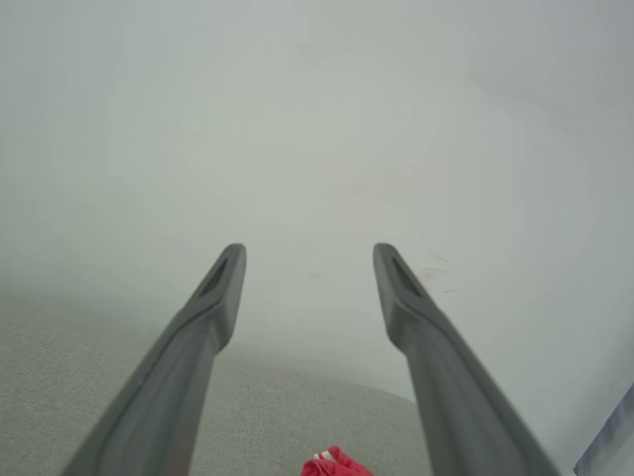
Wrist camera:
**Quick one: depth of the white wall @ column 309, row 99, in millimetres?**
518mm.

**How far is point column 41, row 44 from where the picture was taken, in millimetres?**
498mm.

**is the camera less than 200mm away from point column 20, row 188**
Nope.

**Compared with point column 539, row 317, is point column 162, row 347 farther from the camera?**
Nope.

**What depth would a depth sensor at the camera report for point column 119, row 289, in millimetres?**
609mm.

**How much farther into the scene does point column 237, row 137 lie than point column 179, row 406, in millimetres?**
475mm.

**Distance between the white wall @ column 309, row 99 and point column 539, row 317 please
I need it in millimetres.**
573mm.

